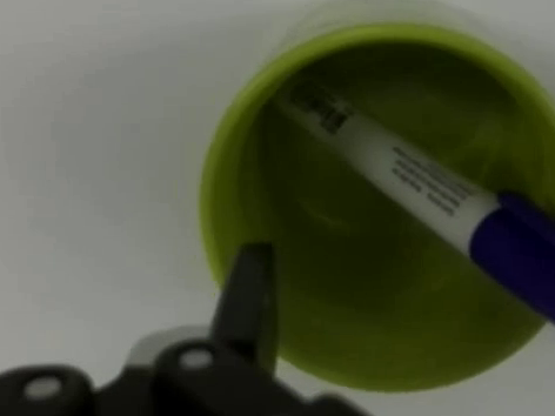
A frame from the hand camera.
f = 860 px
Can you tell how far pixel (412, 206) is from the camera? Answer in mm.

about 209 millimetres

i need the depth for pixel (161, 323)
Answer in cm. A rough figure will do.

about 31 centimetres

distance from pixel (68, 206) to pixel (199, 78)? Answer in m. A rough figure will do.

about 0.06 metres

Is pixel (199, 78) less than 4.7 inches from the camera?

no

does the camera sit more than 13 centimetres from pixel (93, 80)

yes

